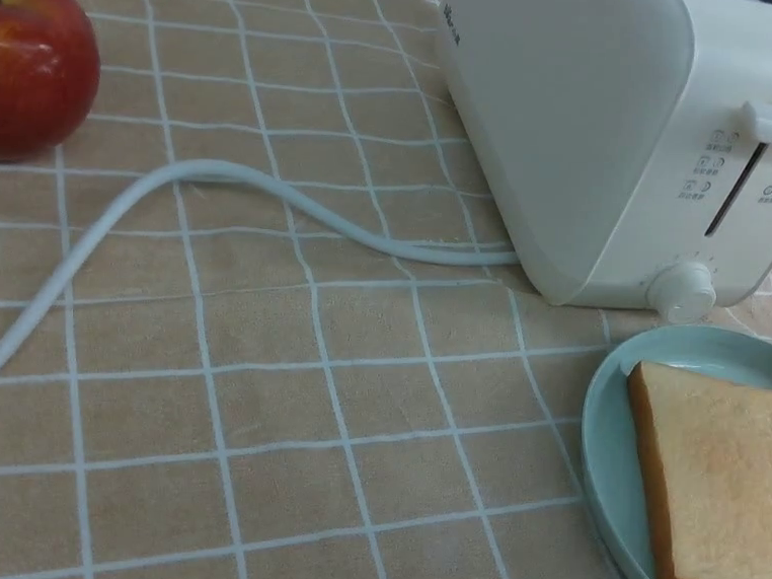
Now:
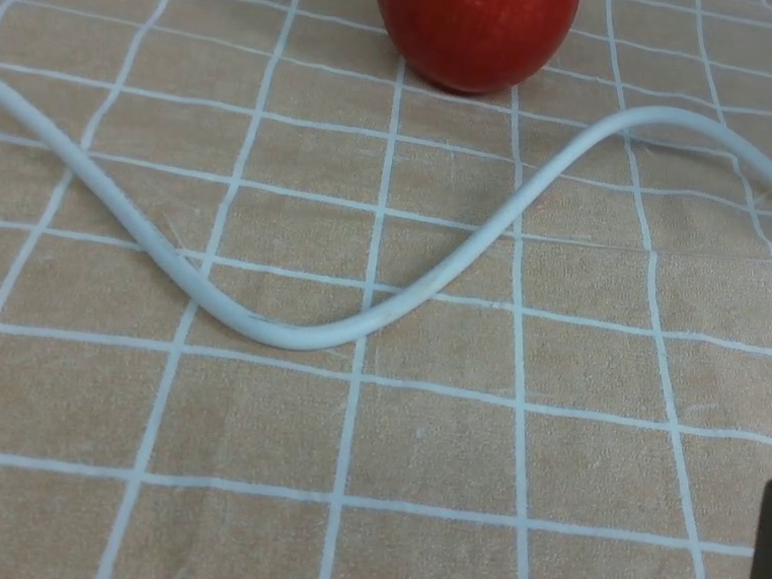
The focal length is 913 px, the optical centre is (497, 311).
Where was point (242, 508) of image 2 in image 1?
out of view
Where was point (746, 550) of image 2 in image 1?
[281, 540]
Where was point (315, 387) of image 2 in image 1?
out of view
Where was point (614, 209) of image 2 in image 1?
[165, 257]
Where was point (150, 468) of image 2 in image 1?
out of view
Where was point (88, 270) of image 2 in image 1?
out of view
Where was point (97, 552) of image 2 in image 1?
out of view
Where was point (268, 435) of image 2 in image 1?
out of view
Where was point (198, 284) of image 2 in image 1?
out of view
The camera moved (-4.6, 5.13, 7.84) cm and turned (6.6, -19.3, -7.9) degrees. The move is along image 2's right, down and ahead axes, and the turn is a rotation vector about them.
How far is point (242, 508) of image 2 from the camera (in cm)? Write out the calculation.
In image 1: out of view, so can't triangulate
Depth by eye ≈ 20.7 cm
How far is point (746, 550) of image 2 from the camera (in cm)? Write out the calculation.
In image 1: (281, 540)
Lens distortion: small
Corrected for the turn = (281, 540) rotated by (-6.6, 19.3, 7.9) degrees = (553, 637)
Parallax in x = 553 - 746 = -193 px
Pixels from centre = 553 - 497 = 56 px
Depth = (focal length × move right - pixels from centre × move ahead) / parallax = (913 × (-4.6) - 56 × 7.84) / (-193) = (-4199.8 - 439.04) / (-193) = -4638.84 / (-193) = 24.0 cm
